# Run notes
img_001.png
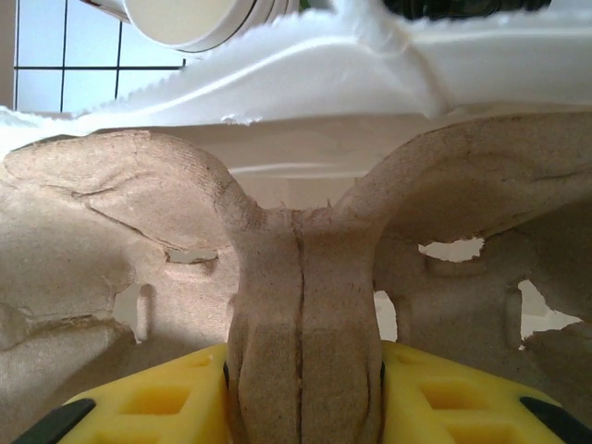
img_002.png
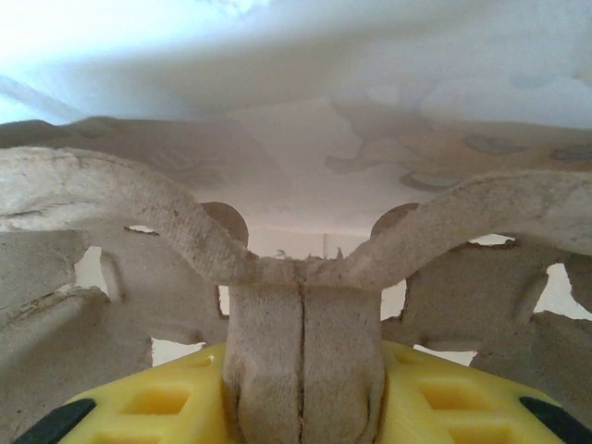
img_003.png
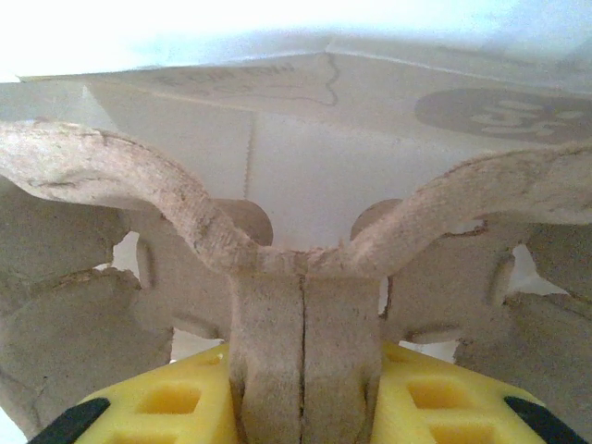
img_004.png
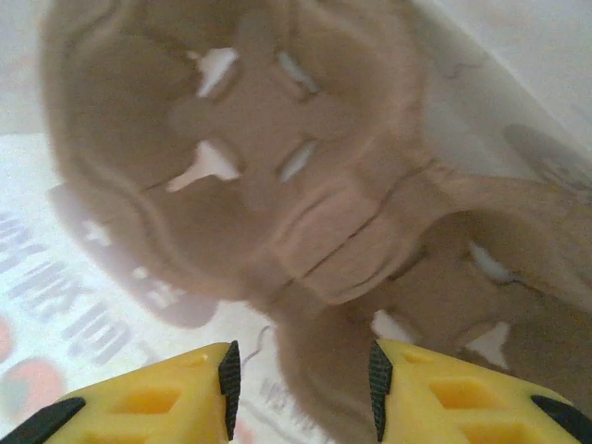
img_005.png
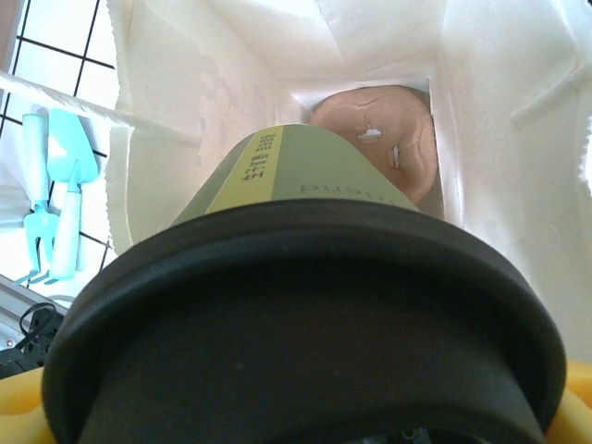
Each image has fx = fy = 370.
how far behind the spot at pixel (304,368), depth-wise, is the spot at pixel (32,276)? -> 41.8 cm
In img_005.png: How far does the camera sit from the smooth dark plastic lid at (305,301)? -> 5.3 cm
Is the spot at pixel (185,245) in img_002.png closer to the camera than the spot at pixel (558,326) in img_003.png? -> yes
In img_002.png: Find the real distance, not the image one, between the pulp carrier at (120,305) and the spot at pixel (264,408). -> 6.2 cm
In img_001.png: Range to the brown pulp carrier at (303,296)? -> 7.5 cm
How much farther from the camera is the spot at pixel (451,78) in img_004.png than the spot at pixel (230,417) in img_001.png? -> 5.8 cm
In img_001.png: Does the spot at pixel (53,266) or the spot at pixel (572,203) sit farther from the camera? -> the spot at pixel (53,266)
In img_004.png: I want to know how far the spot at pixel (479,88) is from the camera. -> 13.4 cm
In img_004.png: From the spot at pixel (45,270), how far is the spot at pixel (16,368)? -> 8.2 cm
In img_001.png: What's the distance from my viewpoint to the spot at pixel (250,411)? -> 7.1 cm
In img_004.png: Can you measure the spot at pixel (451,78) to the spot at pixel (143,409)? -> 14.2 cm
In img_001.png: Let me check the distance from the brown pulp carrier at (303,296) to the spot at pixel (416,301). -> 4.6 cm
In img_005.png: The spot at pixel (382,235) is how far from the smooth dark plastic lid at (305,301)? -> 1.5 cm
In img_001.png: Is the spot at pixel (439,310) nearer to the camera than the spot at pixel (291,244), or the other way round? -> the spot at pixel (291,244)
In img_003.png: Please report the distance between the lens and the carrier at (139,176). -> 6.9 cm
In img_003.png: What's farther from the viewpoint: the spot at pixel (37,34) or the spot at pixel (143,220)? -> the spot at pixel (37,34)
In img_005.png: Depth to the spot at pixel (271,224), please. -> 5.2 cm
